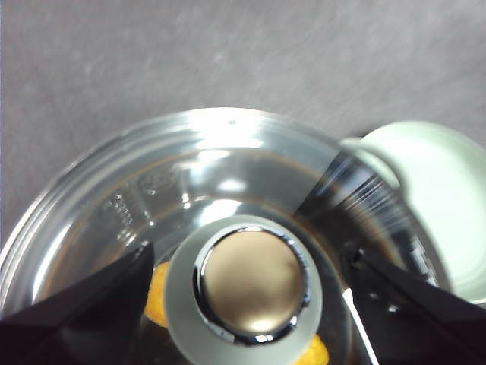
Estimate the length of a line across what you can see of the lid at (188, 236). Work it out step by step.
Real size ≈ 23.3 cm
Opposite edges: (11, 236), (425, 236)
Size in pixels = 425 − 11 = 414 px
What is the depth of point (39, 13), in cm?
44.2
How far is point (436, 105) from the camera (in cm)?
46.5
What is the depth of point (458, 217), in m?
0.381
